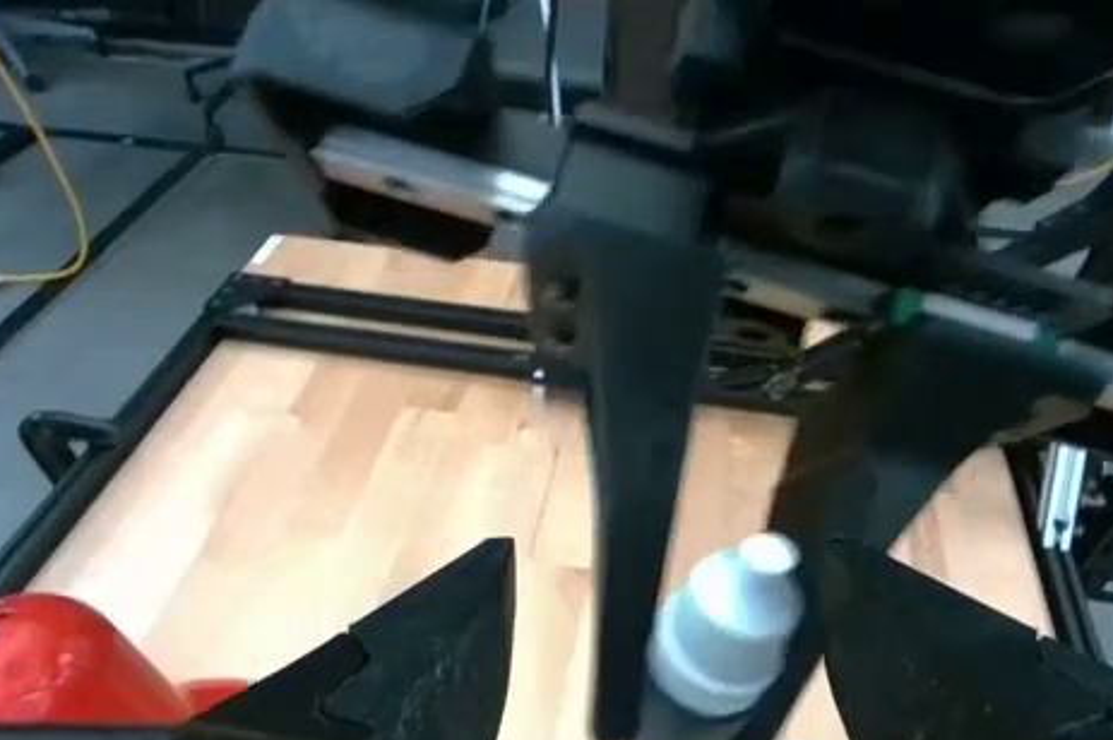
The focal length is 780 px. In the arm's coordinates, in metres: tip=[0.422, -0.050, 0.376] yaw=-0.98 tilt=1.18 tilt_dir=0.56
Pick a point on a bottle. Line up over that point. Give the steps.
Bottle: at (729, 616)
Going straight down, the gripper lands at: (664, 621)
Offset right in the image ≈ 0.006 m
Offset up in the image ≈ -0.010 m
Image right, in the arm's axes = (cos(yaw), sin(yaw)) = (cos(-0.98), sin(-0.98)) = (0.557, -0.830)
Image up, in the arm's axes = (-sin(yaw), cos(yaw)) = (0.830, 0.557)
Move = offset right · image right + offset up · image up = 0.006 · (0.557, -0.830) + (-0.010) · (0.830, 0.557) = (-0.005, -0.011) m
Target = tip + move = (0.422, -0.050) + (-0.005, -0.011) = (0.417, -0.061) m
Distance to move = √((-0.005)² + (-0.011)²) = 0.012 m
Lined up to begin with (within 0.02 m)? 0.012 < 0.02, so yes
